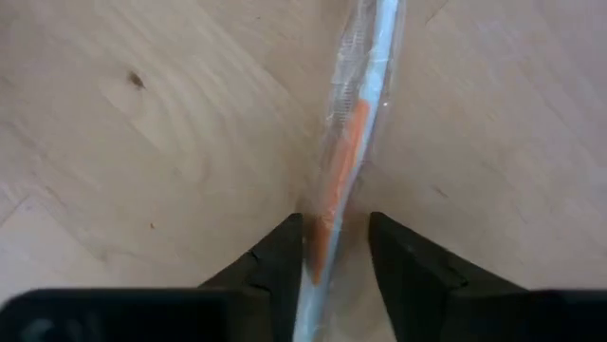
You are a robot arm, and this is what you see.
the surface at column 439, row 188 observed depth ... 9.3cm
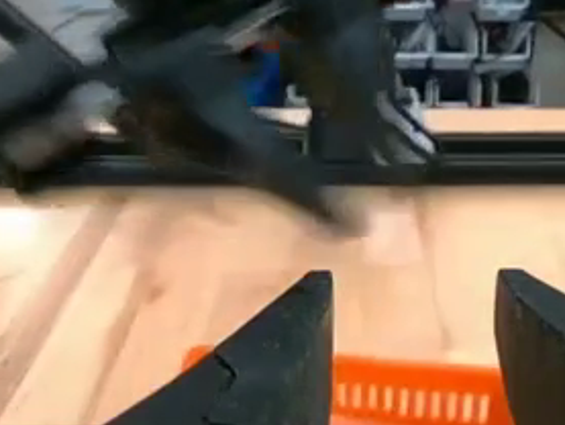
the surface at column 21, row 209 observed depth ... 55.1cm
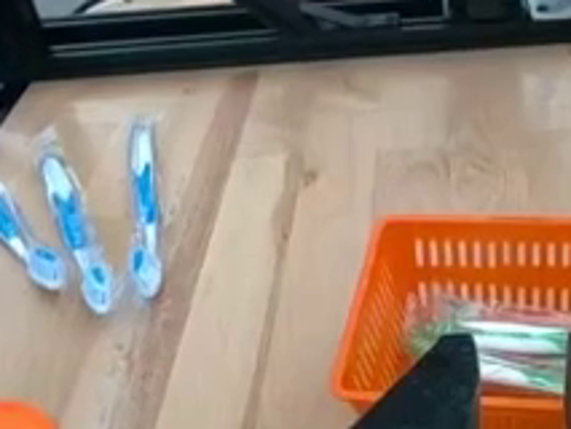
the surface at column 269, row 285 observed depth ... 47.5cm
